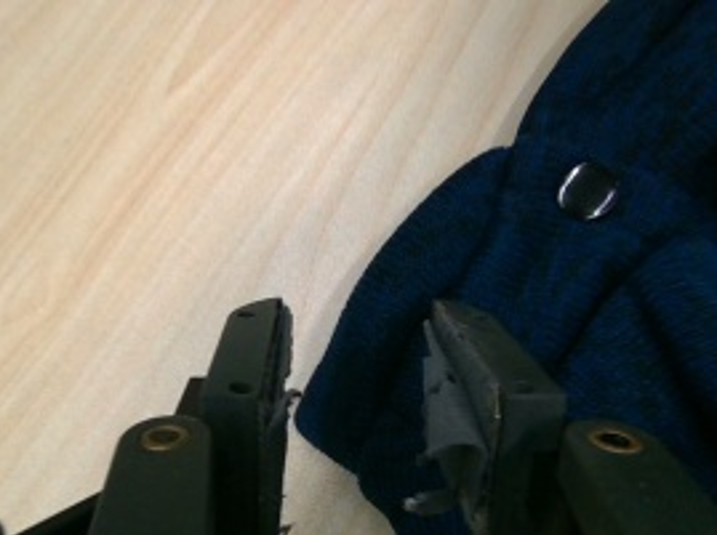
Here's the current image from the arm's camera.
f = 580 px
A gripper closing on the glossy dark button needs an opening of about 14 millimeters.
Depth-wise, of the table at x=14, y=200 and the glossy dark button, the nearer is the glossy dark button.
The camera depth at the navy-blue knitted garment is 124 millimeters.
